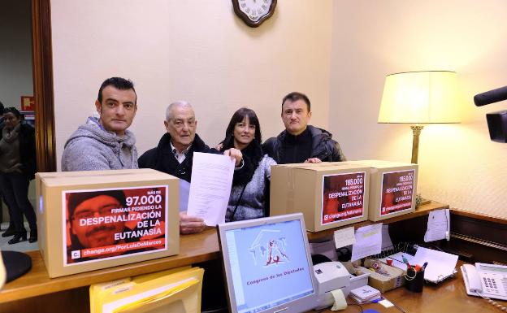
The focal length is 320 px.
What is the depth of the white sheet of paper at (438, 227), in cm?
163.7
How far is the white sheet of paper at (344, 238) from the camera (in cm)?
119.2
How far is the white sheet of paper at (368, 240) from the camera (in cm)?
129.2
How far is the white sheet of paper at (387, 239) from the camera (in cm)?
163.0
